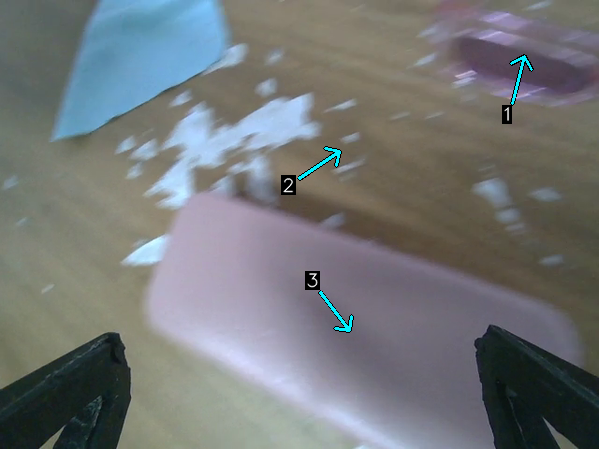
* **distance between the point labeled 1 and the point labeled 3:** 140 millimeters.
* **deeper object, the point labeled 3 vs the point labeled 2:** The point labeled 2.
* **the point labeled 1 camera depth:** 158 millimeters.
